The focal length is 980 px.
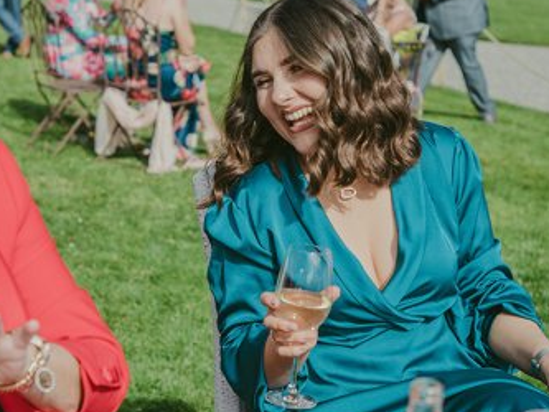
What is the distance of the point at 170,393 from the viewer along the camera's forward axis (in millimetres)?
4521

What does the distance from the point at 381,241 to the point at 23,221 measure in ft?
3.25

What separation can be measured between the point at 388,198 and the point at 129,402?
7.04ft

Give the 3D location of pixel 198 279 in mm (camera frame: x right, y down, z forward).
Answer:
(-466, 450, 6029)

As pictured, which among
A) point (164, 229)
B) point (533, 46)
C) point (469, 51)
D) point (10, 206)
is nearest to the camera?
point (10, 206)

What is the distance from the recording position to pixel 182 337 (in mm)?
5117

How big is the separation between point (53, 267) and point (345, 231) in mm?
855

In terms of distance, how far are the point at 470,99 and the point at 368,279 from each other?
9.78 m

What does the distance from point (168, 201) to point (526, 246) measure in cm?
268

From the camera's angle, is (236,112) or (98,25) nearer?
(236,112)

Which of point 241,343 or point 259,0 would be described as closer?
point 241,343

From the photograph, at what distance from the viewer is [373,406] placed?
7.90 feet

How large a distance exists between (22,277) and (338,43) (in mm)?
1055

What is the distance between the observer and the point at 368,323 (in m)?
2.54

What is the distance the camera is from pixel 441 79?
14.3 meters

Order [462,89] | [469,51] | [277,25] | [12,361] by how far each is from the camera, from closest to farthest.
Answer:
1. [12,361]
2. [277,25]
3. [469,51]
4. [462,89]

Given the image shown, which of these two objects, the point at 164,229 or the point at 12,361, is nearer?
the point at 12,361

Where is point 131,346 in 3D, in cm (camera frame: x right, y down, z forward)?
(-73, 72, 498)

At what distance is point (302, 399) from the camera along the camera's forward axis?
93.9 inches

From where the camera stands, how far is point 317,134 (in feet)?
8.83

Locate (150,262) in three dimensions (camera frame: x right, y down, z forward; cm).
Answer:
(-78, 36, 621)

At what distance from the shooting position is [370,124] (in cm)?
267

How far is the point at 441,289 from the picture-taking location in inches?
104
